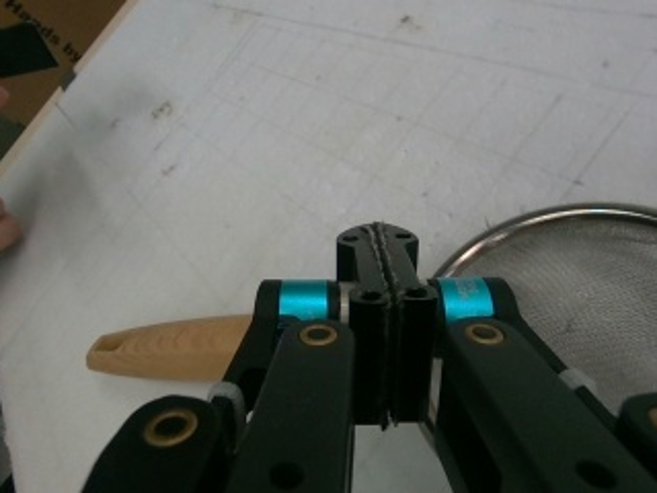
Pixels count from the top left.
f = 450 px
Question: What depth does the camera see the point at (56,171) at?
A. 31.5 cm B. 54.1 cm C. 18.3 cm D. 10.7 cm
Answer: A.

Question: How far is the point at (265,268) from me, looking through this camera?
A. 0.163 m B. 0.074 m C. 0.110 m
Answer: A.

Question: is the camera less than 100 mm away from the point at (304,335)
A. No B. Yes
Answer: B.

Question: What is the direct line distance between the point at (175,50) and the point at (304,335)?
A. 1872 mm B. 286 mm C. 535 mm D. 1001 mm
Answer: B.

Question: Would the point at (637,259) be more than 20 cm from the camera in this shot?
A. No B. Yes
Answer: A.

